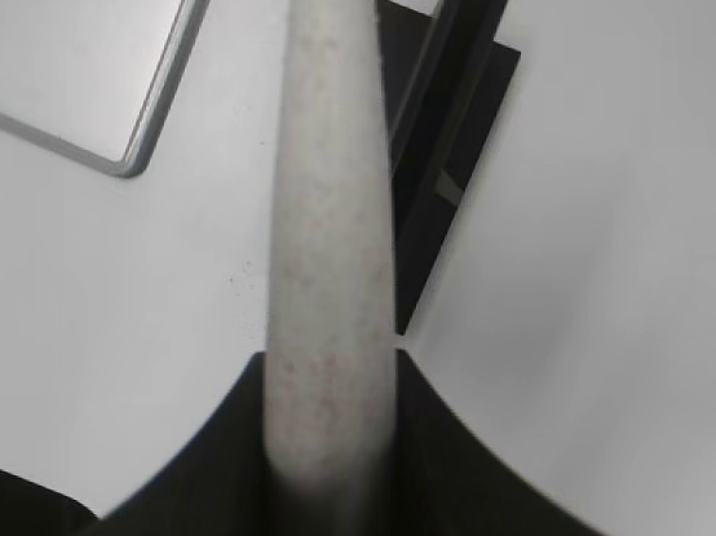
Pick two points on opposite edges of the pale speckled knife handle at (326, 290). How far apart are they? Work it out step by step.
Actual span ~ 1.7 cm
Edge pixels: (270, 290), (392, 290)
Apparent span = 392 - 270 = 122 px
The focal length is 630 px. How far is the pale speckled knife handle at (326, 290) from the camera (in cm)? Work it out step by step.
Distance = focal length * actual span / apparent span = 630 * 1.7 / 122 = 8.8 cm
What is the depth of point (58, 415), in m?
0.361
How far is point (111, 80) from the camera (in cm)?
32.8
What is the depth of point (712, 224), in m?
0.334
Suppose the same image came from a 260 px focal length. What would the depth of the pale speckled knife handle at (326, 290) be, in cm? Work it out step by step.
Distance = focal length * actual span / apparent span = 260 * 1.7 / 122 = 3.6 cm
